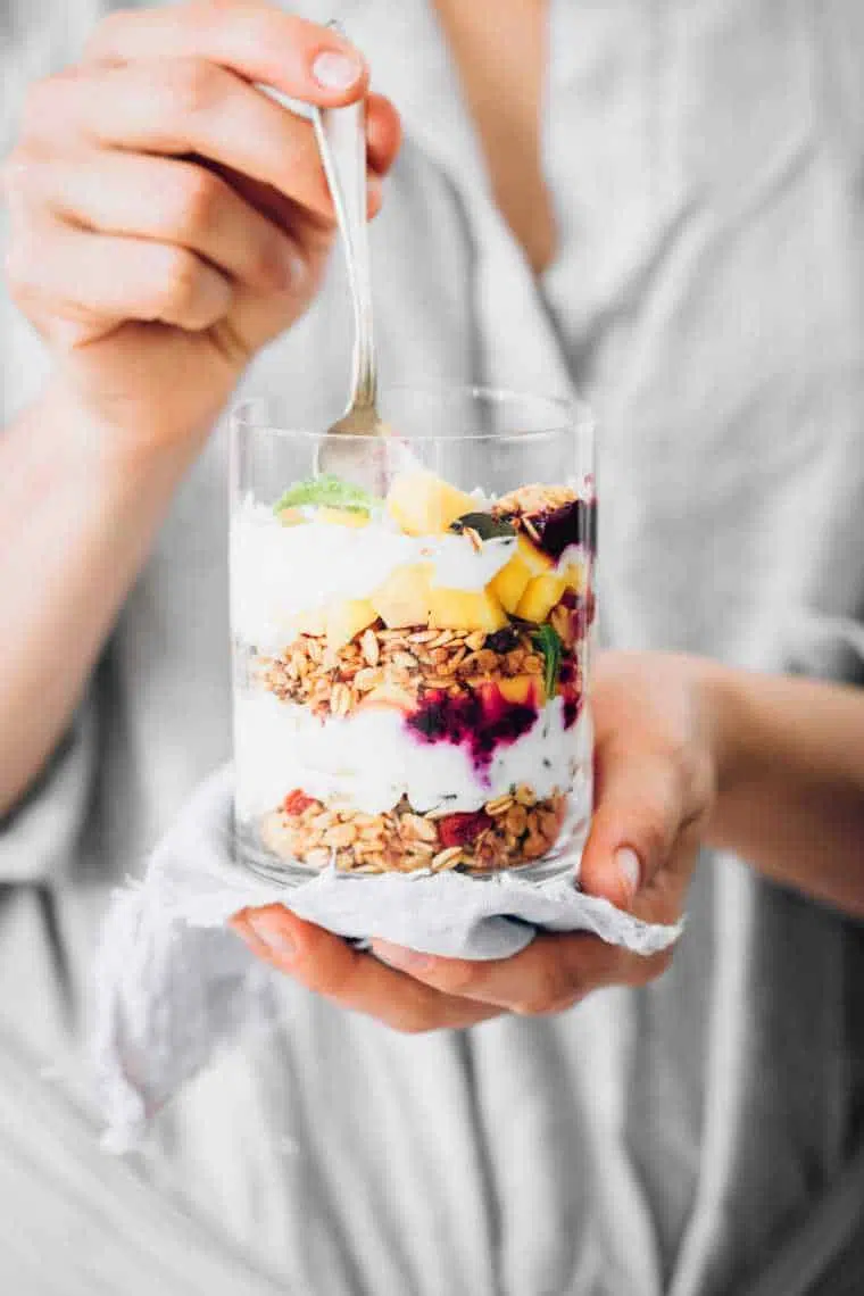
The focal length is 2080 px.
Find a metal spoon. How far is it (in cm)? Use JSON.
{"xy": [356, 256], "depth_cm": 48.2}
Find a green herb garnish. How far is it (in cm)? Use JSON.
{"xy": [326, 496], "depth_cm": 45.4}
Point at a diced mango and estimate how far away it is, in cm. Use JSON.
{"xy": [426, 503], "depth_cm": 44.7}
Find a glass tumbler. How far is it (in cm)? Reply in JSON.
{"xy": [414, 637], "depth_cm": 45.0}
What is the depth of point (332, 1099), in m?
0.68
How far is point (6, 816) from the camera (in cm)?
64.7
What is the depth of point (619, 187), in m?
0.68
